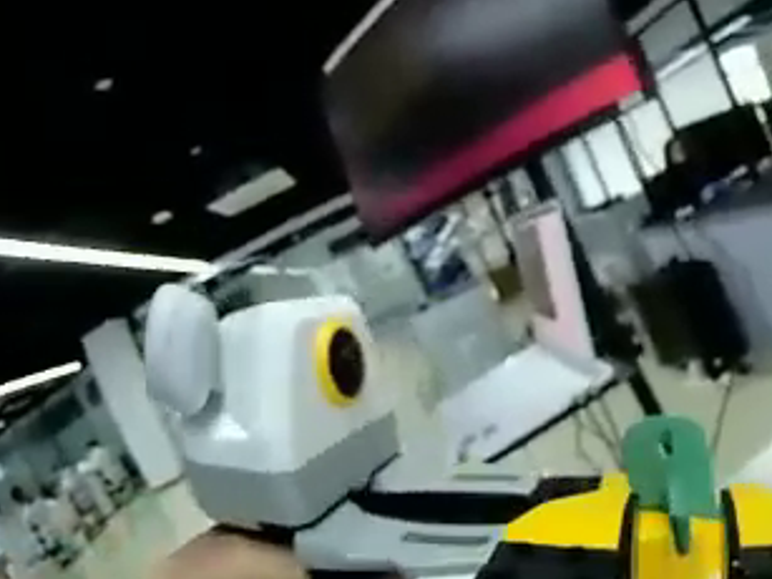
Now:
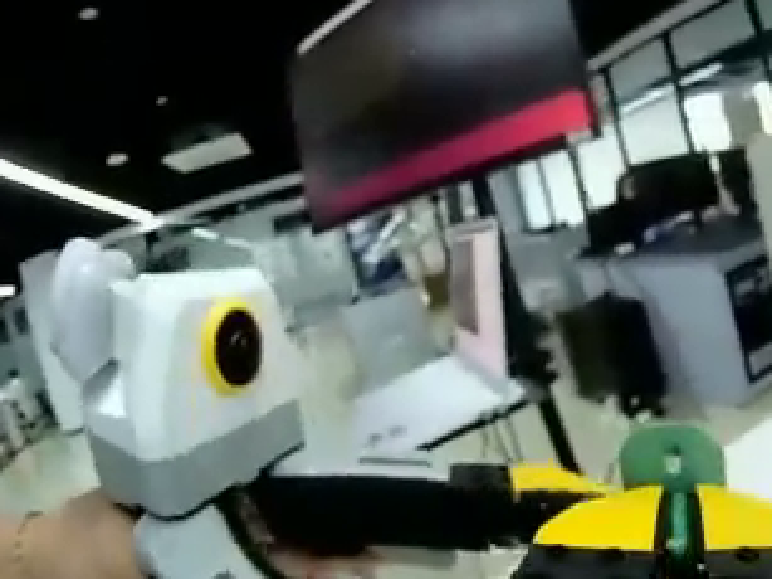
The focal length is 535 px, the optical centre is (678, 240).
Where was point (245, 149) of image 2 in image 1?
[288, 181]
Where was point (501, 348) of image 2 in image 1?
[583, 329]
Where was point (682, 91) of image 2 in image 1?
[716, 48]
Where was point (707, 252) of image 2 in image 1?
[771, 203]
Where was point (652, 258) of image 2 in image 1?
[719, 215]
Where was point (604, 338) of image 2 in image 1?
[677, 305]
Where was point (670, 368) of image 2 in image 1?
[748, 324]
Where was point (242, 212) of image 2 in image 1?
[297, 242]
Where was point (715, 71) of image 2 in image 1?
[744, 23]
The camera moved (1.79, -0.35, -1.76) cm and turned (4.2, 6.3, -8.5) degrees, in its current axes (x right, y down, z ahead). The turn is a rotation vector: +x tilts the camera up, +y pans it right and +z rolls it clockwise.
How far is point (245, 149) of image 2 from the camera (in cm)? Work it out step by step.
In image 1: (288, 181)
Lens distortion: too large to triangulate
Depth by eye ≈ 436.2 cm
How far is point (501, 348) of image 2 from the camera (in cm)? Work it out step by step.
In image 1: (583, 329)
Lens distortion: too large to triangulate
Depth by eye ≈ 71.1 cm
